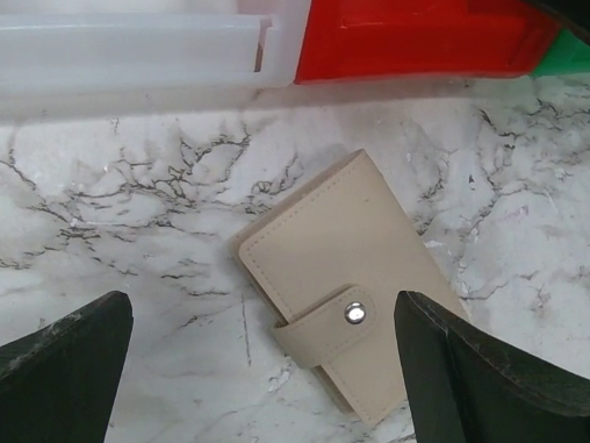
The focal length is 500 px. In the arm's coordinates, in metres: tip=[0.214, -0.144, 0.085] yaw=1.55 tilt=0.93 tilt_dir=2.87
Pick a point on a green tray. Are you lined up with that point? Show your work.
Green tray: pixel (569, 58)
Spot straight below the gripper: (216, 286)
Error right in the image ≈ 0.159 m
Error up in the image ≈ 0.106 m
Image right, in the arm's axes = (cos(yaw), sin(yaw)) = (cos(1.55), sin(1.55)) = (0.021, 1.000)
Image up, in the arm's axes = (-sin(yaw), cos(yaw)) = (-1.000, 0.021)
Move = error right × image right + error up × image up = 0.159 × (0.021, 1.000) + 0.106 × (-1.000, 0.021) = (-0.103, 0.161) m
Target = tip + move = (0.214, -0.144) + (-0.103, 0.161) = (0.111, 0.017) m
Length of the move = √((-0.103)² + 0.161²) = 0.191 m
Lined up (within 0.02 m)? 0.191 ≥ 0.02, so no
